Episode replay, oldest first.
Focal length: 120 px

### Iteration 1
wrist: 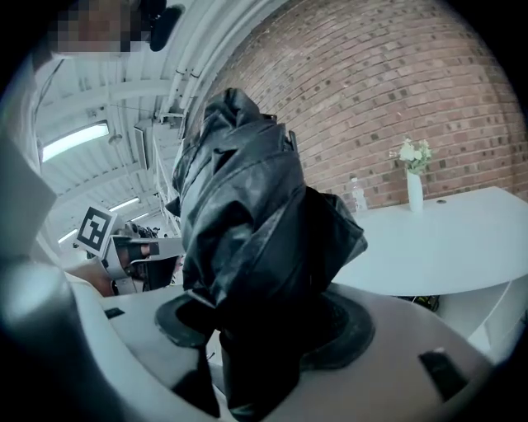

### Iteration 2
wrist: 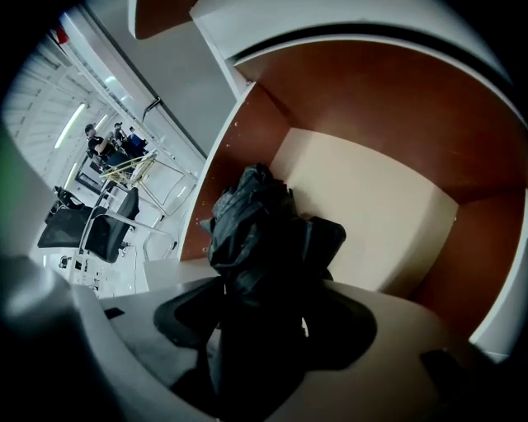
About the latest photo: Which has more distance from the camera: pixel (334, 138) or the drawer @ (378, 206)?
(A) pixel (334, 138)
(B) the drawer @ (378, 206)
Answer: (A)

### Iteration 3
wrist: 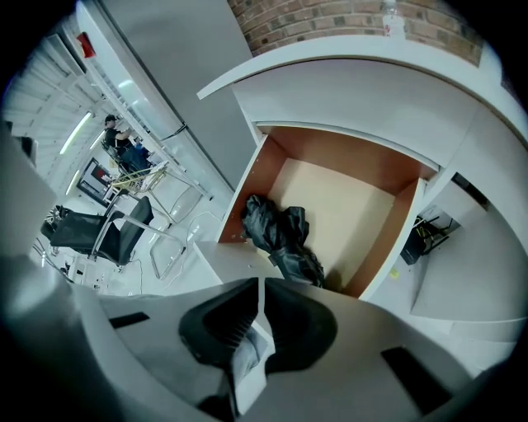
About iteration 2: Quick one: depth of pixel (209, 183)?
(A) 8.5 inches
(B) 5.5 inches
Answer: (B)

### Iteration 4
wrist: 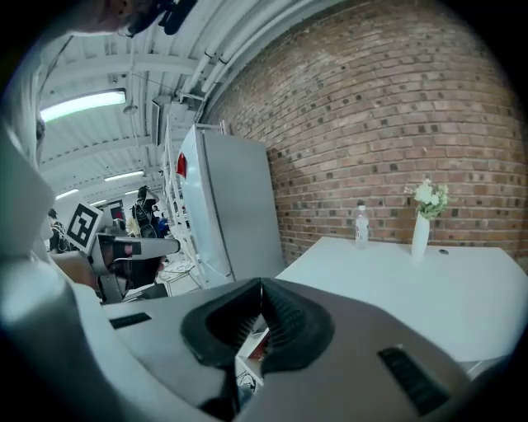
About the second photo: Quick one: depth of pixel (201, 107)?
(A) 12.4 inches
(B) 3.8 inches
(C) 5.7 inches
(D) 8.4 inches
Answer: (A)
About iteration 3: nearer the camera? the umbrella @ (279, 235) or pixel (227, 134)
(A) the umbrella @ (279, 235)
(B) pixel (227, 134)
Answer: (A)
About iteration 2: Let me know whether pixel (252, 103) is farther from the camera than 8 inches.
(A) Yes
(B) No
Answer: (B)
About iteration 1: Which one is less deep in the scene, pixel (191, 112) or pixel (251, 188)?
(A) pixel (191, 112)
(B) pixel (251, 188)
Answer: (B)
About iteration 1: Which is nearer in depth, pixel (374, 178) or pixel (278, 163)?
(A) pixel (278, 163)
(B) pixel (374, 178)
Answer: (A)
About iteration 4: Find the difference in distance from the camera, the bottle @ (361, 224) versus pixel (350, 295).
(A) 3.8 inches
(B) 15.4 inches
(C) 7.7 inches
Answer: (C)
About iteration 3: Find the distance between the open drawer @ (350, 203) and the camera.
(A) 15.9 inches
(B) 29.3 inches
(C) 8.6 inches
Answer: (C)
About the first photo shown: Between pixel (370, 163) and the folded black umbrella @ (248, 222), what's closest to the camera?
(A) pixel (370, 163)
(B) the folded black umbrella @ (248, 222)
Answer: (B)
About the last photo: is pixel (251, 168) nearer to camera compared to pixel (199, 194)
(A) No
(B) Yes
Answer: (A)
